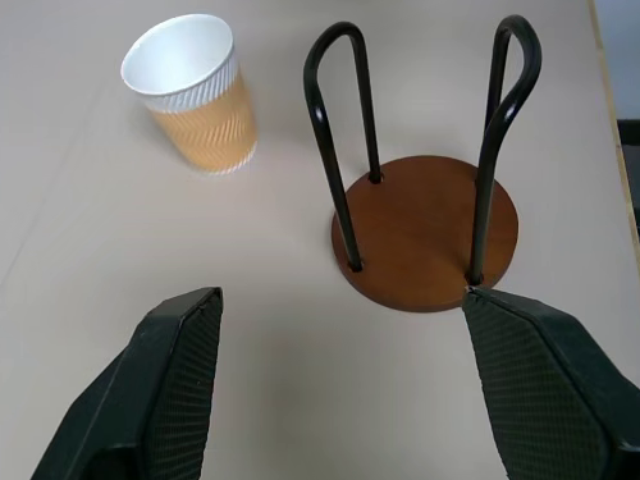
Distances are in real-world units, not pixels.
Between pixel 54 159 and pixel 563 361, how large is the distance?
1.365ft

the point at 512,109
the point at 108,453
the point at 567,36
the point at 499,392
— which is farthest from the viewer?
the point at 567,36

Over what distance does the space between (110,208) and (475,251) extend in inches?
9.99

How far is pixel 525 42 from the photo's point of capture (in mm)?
185

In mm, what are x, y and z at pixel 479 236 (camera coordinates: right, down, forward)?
(70, -2, 227)

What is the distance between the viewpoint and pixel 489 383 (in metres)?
0.10

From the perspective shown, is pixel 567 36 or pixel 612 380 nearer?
pixel 612 380

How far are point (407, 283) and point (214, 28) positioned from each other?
200 mm

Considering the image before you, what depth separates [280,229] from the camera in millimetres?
319

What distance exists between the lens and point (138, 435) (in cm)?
5.9

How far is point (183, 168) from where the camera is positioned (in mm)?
365

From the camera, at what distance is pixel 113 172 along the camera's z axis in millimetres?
376

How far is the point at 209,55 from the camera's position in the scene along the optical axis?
1.098 feet

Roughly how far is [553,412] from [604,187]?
263 mm

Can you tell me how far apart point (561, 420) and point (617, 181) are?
270 mm

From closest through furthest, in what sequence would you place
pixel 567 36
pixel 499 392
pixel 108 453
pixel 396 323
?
pixel 108 453 < pixel 499 392 < pixel 396 323 < pixel 567 36

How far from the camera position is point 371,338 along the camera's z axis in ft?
0.88

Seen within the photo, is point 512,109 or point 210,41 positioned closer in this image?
point 512,109

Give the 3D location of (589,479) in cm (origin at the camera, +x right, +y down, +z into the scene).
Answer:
(3.4, 3.0, 6.3)

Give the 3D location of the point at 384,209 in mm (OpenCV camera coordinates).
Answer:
(38, -18, 303)

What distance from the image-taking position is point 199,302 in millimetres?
88

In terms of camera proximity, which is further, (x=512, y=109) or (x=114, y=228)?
(x=114, y=228)

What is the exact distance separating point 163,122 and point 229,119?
1.64 inches
